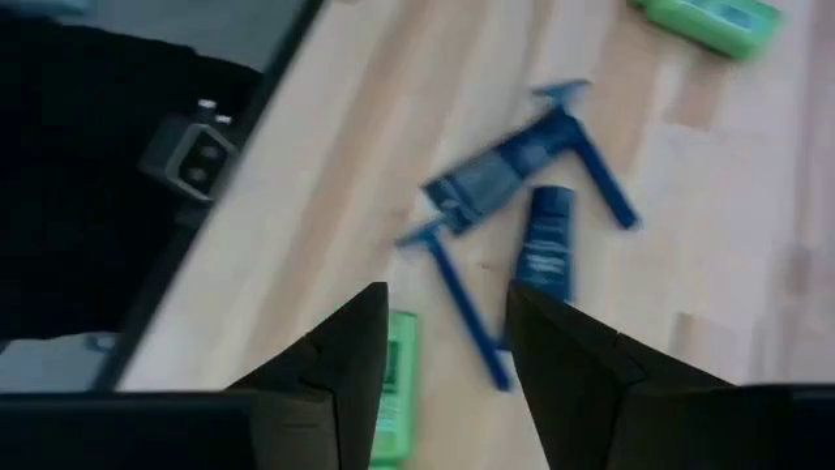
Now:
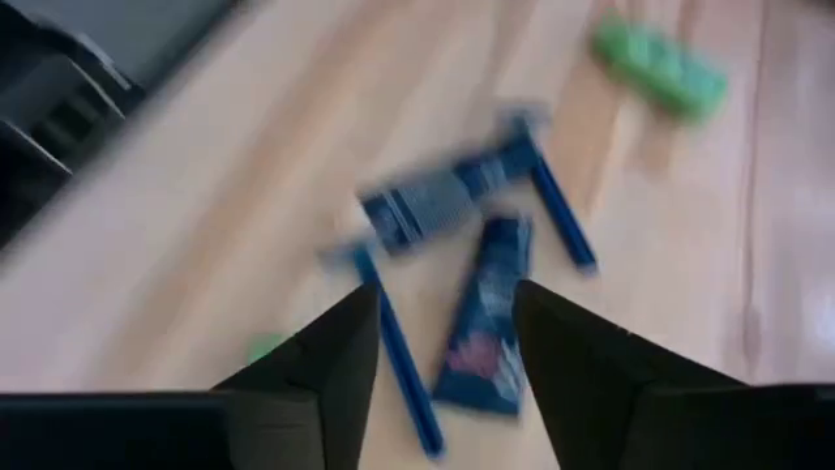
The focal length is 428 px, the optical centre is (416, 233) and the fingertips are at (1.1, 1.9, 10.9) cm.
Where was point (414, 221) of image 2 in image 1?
[470, 202]
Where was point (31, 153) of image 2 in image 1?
[181, 193]
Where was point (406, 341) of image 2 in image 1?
[474, 303]
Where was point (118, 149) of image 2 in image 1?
[234, 173]
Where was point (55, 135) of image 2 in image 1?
[194, 177]
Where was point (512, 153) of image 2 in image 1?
[551, 132]
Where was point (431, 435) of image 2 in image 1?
[499, 372]
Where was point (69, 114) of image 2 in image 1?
[200, 159]
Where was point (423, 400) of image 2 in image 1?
[490, 347]
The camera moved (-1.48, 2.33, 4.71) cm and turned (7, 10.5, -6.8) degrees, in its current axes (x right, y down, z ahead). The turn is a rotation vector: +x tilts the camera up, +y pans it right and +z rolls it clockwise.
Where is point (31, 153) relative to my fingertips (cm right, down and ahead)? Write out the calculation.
In image 1: (181, 193)
Lens distortion: small
With the camera's turn undone = (181, 193) rotated by (-7, -10.5, 6.8) degrees = (73, 208)
Parallax in y = 208 - 153 = 55 px
Pixels from centre = 208 - 233 = -25 px
Depth = (focal length × move down - pixels from centre × move ahead) / parallax = (428 × 2.33 - (-25) × 4.71) / 55 = (997.24 - (-117.75)) / 55 = 1114.99 / 55 = 20.3 cm
Right of the camera ≈ -18.5 cm
Down from the camera ≈ -3.9 cm
From the fingertips = (right, down, depth) - fingertips = (-18.5, -3.9, 20.3) - (1.1, 1.9, 10.9) = (-19.6, -5.8, 9.4) cm
Between the fingers? no
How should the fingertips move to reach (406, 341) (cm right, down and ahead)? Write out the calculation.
In image 1: (474, 303)
Lens distortion: small
With the camera's turn undone = (474, 303) rotated by (-7, -10.5, 6.8) degrees = (384, 359)
Parallax in x = 384 - 406 = -22 px
Pixels from centre = 384 - 416 = -32 px
Depth = (focal length × move right - pixels from centre × move ahead) / parallax = (428 × (-1.48) - (-32) × 4.71) / (-22) = (-633.44 - (-150.72)) / (-22) = -482.72 / (-22) = 21.9 cm
Right of the camera = (x - centre x) × depth / focal length = (406 - 416) × 21.9 / 428 = -0.5 cm
Down from the camera = (y - centre y) × depth / focal length = (341 - 233) × 21.9 / 428 = 5.5 cm
From the fingertips = (right, down, depth) - fingertips = (-0.5, 5.5, 21.9) - (1.1, 1.9, 10.9) = (-1.6, 3.6, 11.0) cm
Between the fingers? no
